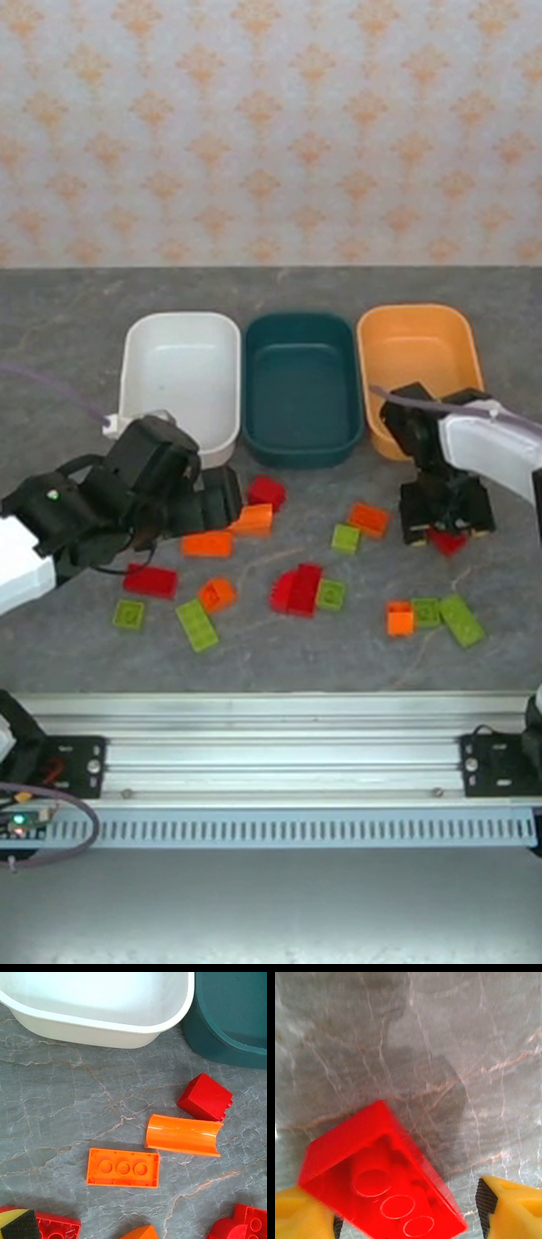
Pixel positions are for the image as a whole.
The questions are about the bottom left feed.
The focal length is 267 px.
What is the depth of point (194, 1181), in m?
0.271
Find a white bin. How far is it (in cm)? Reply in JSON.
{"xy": [85, 994], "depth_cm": 25.9}
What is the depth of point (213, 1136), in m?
0.252
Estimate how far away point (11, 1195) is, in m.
0.221
